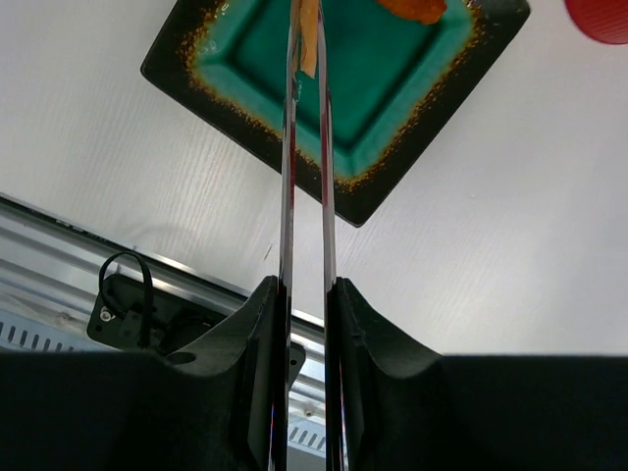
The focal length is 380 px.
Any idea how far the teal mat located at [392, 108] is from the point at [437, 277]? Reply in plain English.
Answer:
approx 15.9 cm
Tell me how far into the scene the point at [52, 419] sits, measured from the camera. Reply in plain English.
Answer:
It's roughly 3.0 cm from the lens.
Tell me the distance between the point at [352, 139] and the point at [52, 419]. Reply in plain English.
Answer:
Approximately 29.7 cm.
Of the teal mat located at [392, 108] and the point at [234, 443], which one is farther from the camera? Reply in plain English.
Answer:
The teal mat located at [392, 108].
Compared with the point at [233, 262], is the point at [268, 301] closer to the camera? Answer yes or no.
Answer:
yes
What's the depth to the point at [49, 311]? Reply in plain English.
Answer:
About 34.5 cm.
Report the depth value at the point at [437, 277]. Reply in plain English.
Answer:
I'd estimate 35.7 cm.
